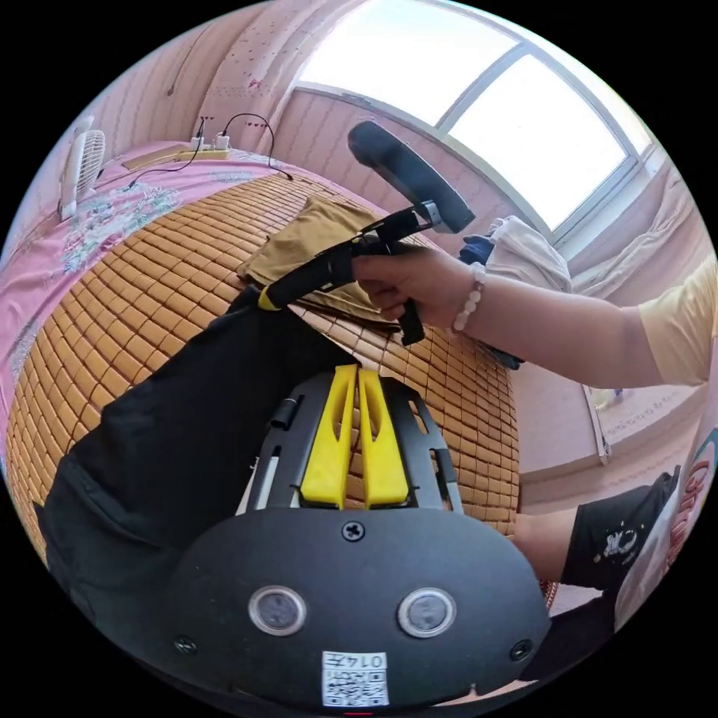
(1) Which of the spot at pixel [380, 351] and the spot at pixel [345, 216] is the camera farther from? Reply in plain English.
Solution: It's the spot at pixel [345, 216].
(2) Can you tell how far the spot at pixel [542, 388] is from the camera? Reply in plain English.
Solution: Depth: 120.6 centimeters.
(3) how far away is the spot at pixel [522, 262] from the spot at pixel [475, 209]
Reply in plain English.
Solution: About 112.9 centimeters apart.
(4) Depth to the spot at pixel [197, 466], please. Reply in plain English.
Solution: Roughly 16.6 centimeters from the viewpoint.
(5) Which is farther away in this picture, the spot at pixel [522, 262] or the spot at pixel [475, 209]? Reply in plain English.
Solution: The spot at pixel [475, 209] lies farther out.
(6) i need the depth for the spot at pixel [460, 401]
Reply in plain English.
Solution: Close to 39.9 centimeters.
